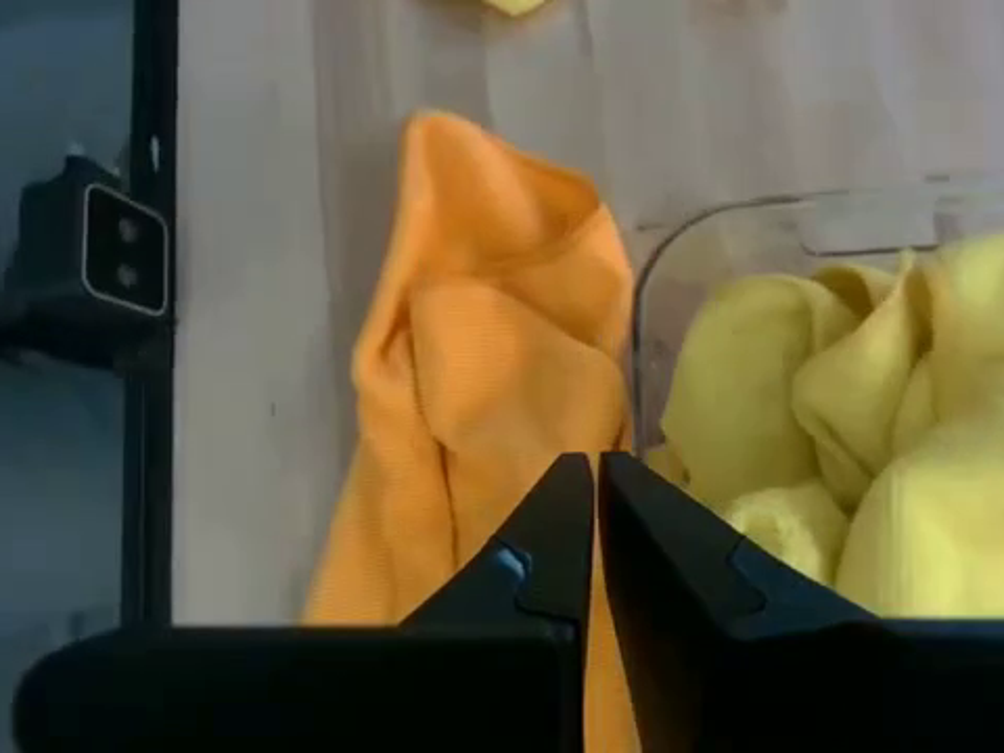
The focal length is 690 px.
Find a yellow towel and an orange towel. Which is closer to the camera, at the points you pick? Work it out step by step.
Yellow towel: at (940, 419), depth ≈ 17.1 cm
Orange towel: at (490, 383), depth ≈ 24.7 cm
Depths: 17.1 < 24.7
Closer to the camera: yellow towel
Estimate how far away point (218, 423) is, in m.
0.277
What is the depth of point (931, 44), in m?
0.289
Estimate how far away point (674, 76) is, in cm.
29.2
